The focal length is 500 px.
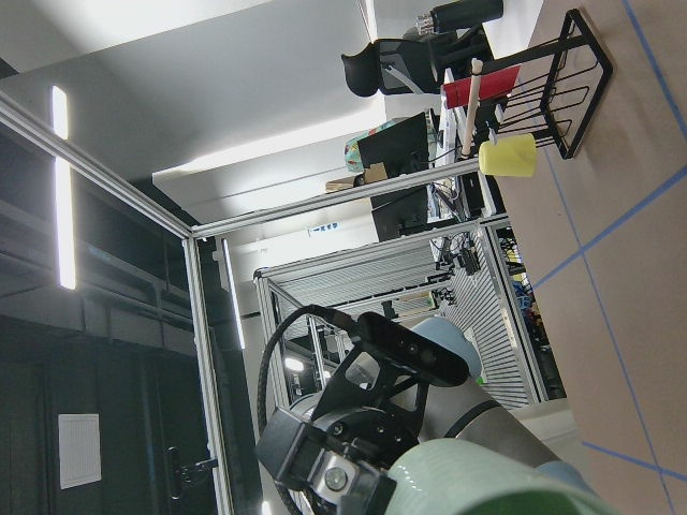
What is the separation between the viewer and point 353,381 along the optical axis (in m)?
0.363

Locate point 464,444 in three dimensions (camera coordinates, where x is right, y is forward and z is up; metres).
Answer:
(0.051, 0.208, -0.080)

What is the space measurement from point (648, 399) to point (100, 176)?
3.627 ft

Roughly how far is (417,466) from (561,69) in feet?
2.738

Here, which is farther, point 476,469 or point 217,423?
point 217,423

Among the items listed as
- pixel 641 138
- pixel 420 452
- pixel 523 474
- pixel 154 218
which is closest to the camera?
pixel 523 474

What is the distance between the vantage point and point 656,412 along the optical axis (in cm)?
80.8

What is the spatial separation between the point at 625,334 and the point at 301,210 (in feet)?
2.853

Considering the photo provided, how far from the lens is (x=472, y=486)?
16.8cm

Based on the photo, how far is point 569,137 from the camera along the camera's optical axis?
87.7 cm

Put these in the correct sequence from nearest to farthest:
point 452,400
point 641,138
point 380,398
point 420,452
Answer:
point 420,452
point 380,398
point 452,400
point 641,138

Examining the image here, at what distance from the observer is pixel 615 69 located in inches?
26.91

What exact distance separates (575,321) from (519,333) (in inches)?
30.59

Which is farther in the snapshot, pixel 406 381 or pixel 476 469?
pixel 406 381

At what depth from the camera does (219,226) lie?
1.434 metres

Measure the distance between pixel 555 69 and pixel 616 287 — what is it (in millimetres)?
390

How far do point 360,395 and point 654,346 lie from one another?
2.064ft

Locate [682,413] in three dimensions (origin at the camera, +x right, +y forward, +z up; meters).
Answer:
(0.503, 0.732, -0.235)

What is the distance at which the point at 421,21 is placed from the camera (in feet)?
4.591

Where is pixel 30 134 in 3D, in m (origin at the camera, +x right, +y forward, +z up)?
(-0.541, 0.852, 0.209)

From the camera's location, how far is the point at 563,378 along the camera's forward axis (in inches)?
49.32

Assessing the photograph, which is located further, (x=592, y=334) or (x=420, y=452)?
(x=592, y=334)

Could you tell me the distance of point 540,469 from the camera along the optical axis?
42.3cm
